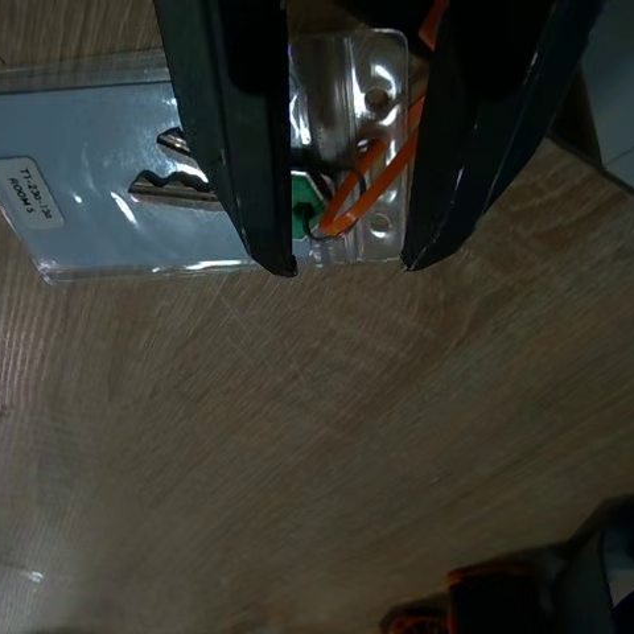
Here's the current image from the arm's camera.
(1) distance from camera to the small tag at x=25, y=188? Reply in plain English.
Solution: The camera is separated from the small tag at x=25, y=188 by 14.6 cm.
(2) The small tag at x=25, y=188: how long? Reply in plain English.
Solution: End to end, the small tag at x=25, y=188 spans about 2.3 cm.
